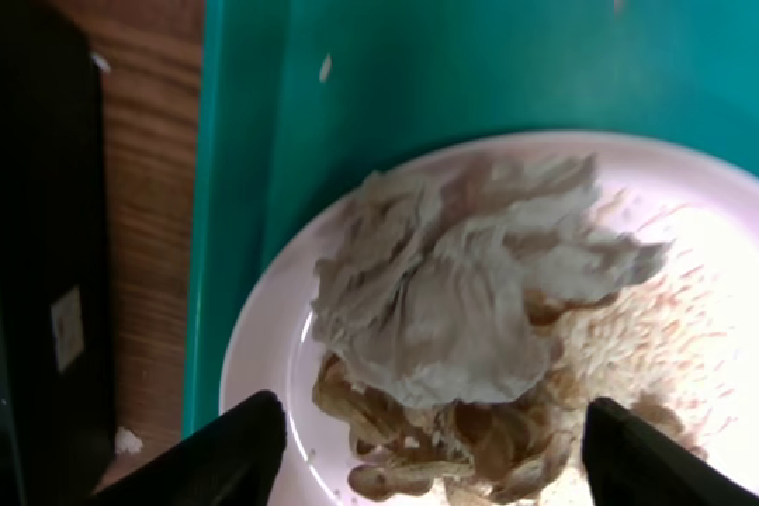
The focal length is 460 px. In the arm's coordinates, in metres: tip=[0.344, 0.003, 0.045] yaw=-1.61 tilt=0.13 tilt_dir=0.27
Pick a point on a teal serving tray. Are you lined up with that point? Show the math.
Teal serving tray: pixel (738, 78)
Going straight down, the gripper lands at: (431, 408)
Offset right in the image ≈ 0.074 m
Offset up in the image ≈ 0.069 m
Image right, in the arm's axes = (cos(yaw), sin(yaw)) = (cos(-1.61), sin(-1.61)) = (-0.039, -0.999)
Image up, in the arm's axes = (-sin(yaw), cos(yaw)) = (0.999, -0.039)
Move = offset right · image right + offset up · image up = 0.074 · (-0.039, -0.999) + 0.069 · (0.999, -0.039) = (0.066, -0.077) m
Target = tip + move = (0.344, 0.003) + (0.066, -0.077) = (0.410, -0.074) m
Length of the move = √(0.066² + (-0.077)²) = 0.101 m
Lined up (within 0.02 m)? 0.101 ≥ 0.02, so no
